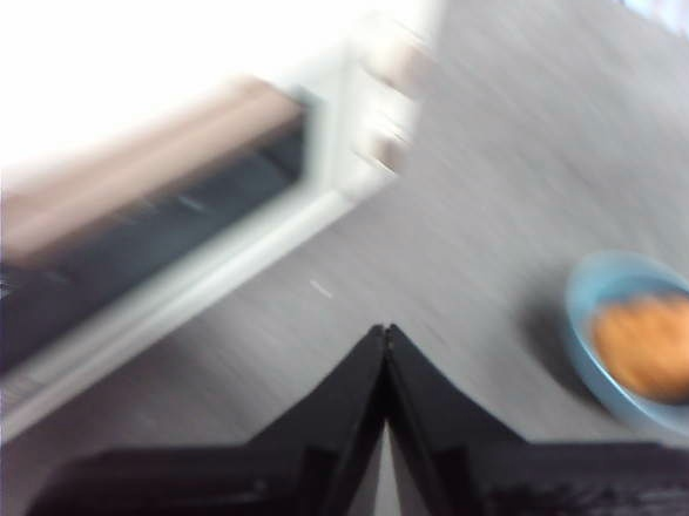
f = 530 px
Operator: sideways offset the blue bowl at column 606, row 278 vs gripper
Robot: 6.8 in right
Operator: What's the remaining forward stroke to the blue bowl?
Robot: 10.8 in
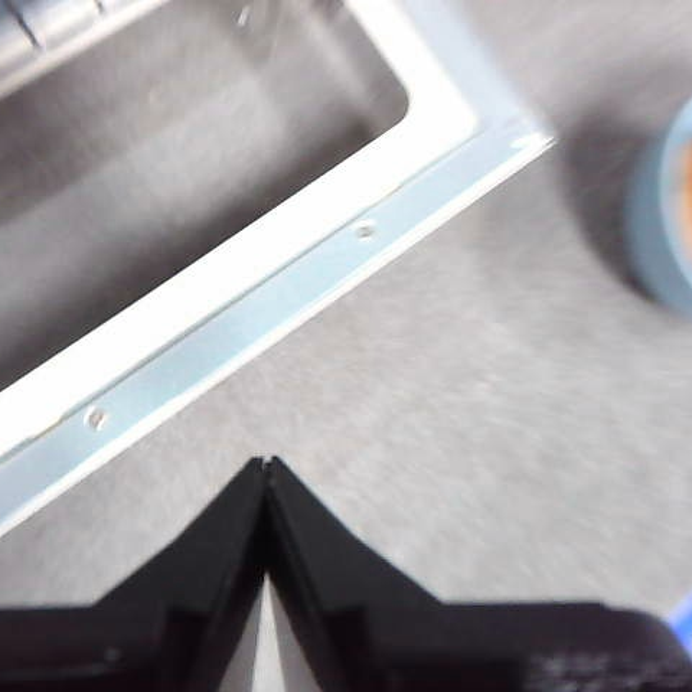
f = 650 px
Operator: sideways offset the blue bowl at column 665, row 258 vs gripper
Robot: 6.7 in right
Operator: What's the remaining forward stroke to the blue bowl?
Robot: 6.8 in
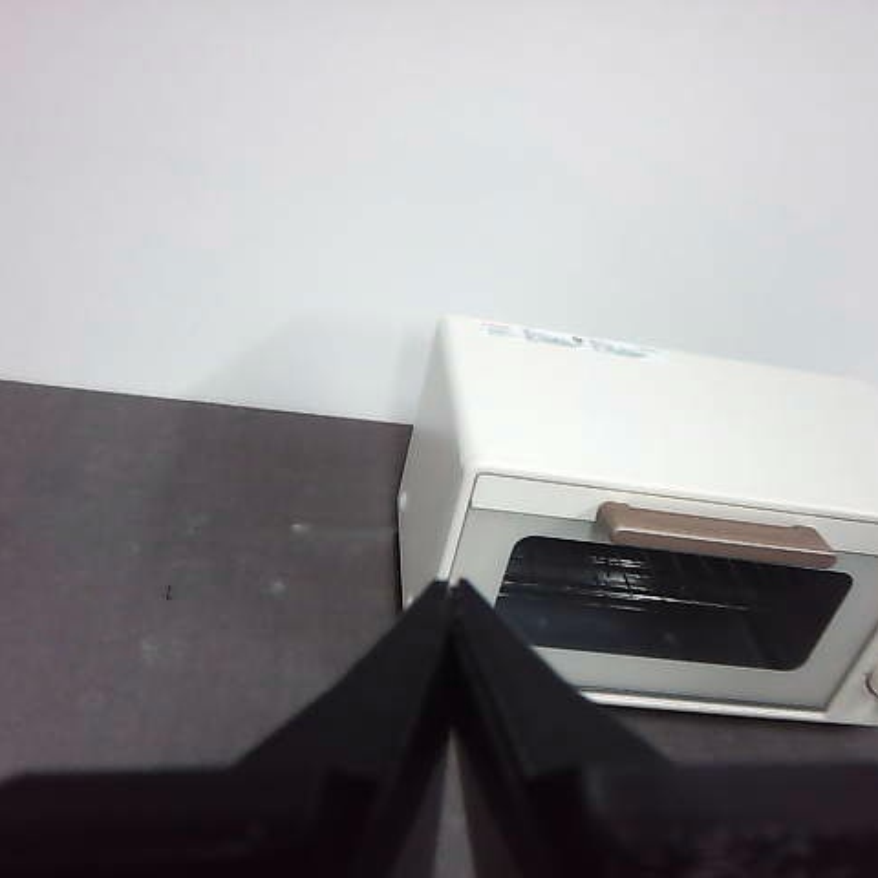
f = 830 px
Operator: sideways offset the beige bar handle vs gripper
Robot: 7.0 in right
Operator: What's the remaining forward stroke to the beige bar handle?
Robot: 12.1 in
